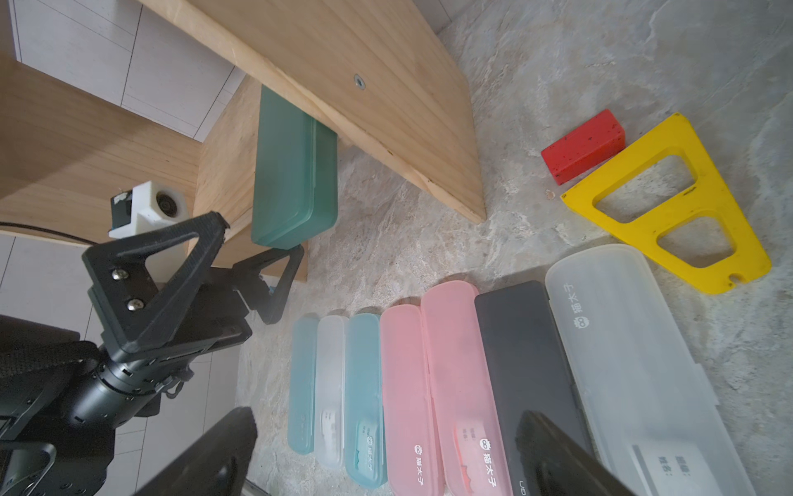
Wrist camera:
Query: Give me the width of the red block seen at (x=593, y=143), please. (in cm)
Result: 3.8 cm
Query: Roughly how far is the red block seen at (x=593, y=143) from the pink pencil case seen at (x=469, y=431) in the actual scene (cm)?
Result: 28.8 cm
